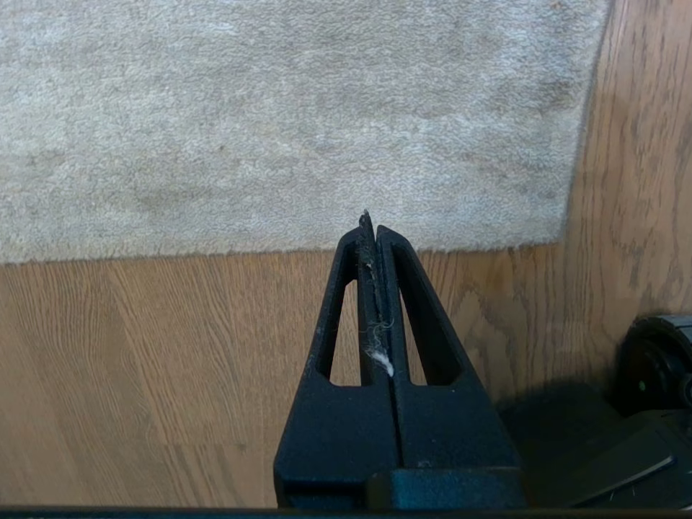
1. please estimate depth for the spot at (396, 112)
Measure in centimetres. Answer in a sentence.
The spot at (396, 112) is at a depth of 43.2 cm.
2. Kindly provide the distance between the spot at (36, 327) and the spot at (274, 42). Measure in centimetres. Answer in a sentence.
The vector from the spot at (36, 327) to the spot at (274, 42) has a length of 43.7 cm.
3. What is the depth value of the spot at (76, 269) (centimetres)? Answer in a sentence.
From the viewpoint of this photo, the spot at (76, 269) is 51.3 cm away.
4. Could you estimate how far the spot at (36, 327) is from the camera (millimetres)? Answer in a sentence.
The spot at (36, 327) sits 549 mm from the camera.
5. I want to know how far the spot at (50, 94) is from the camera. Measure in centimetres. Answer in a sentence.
Measured from the camera, the spot at (50, 94) is 42.7 cm away.
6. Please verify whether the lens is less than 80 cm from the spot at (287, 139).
Yes.
